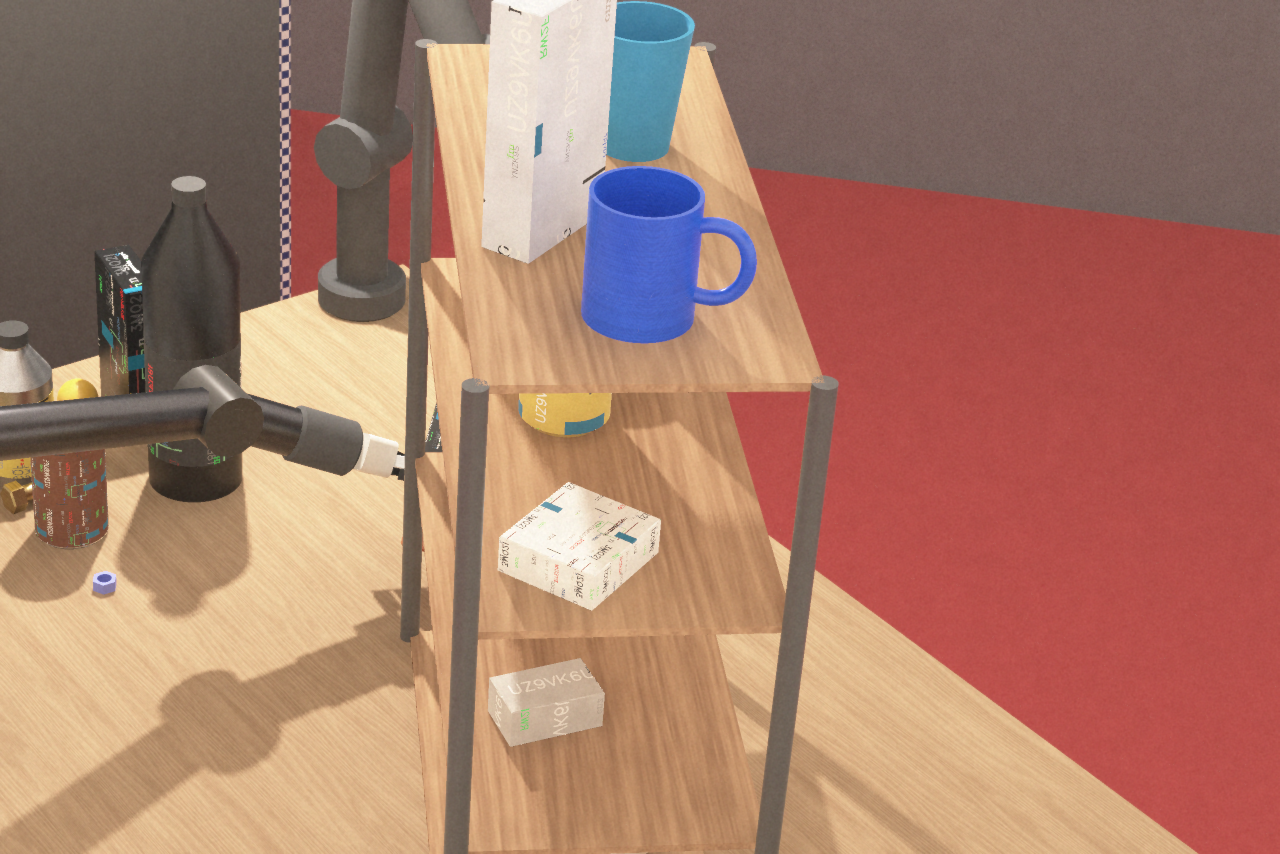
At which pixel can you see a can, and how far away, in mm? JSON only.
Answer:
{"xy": [70, 498], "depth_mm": 2353}

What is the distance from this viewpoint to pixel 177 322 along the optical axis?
236.1 cm

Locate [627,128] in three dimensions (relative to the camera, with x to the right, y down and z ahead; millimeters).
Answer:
(-9, -209, 1849)

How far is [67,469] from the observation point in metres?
2.34

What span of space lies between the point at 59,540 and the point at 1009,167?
2.88m

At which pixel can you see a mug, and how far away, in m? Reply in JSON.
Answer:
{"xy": [651, 255], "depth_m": 1.618}

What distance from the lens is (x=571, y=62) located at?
168.6cm

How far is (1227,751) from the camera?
3591 millimetres

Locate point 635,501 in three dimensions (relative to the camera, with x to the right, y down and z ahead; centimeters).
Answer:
(-0.3, 5.2, 183.5)

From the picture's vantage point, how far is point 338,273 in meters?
2.77

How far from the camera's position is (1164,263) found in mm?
4786

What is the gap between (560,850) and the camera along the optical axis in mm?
1804

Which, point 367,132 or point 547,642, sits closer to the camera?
point 547,642

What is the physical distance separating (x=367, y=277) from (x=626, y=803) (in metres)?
1.04

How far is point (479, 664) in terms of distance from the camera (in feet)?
6.46

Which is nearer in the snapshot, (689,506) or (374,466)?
(689,506)

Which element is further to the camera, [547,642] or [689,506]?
[547,642]

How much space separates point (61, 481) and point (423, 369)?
0.40 metres

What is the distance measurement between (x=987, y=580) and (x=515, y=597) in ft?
7.38
